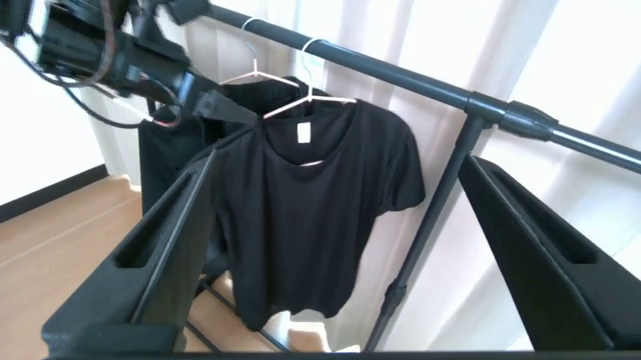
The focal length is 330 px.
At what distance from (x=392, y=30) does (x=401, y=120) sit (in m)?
0.156

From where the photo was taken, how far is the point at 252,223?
2.046 feet

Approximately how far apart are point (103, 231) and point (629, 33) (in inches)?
69.35

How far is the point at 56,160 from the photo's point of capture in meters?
1.404

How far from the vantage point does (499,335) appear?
2.420 ft

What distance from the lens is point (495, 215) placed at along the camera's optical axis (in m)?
0.124

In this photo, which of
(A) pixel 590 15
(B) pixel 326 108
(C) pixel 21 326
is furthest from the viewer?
(C) pixel 21 326

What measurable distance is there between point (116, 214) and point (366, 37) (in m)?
1.457

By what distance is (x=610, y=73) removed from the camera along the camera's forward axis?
1.313 ft

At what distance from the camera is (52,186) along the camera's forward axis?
1.446 m

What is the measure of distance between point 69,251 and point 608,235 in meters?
1.758

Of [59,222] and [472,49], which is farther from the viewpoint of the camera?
[59,222]

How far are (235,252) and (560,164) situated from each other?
1.985ft

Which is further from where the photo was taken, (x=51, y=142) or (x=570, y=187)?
(x=51, y=142)

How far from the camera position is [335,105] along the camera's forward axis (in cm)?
57.8

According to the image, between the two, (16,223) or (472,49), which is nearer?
(472,49)

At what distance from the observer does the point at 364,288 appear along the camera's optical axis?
1011 millimetres

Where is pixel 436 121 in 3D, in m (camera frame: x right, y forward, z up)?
(0.211, 0.569, 0.104)

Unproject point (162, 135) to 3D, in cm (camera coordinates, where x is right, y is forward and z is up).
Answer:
(-27.4, 57.2, 7.9)

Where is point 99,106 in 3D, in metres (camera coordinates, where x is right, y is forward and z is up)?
(-0.905, 1.332, 0.306)

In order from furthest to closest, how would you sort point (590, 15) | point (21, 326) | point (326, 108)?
1. point (21, 326)
2. point (326, 108)
3. point (590, 15)

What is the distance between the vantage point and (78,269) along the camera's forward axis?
131.4cm

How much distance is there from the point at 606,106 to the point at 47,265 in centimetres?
179.2
